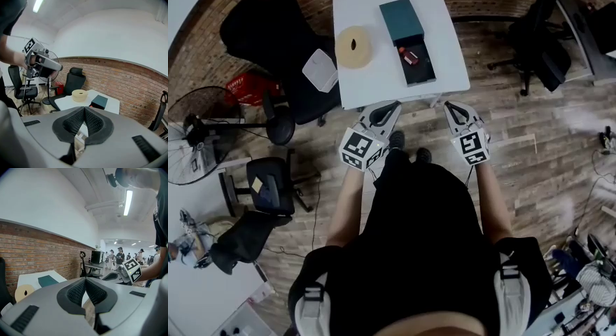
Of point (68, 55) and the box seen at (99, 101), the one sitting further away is point (68, 55).
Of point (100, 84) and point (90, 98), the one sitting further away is point (100, 84).
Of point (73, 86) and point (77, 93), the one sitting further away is point (73, 86).
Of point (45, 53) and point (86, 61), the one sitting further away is point (86, 61).
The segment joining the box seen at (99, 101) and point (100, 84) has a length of 55 cm.
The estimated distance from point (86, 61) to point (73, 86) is 71 cm.
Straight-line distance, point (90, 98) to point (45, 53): 70 cm.
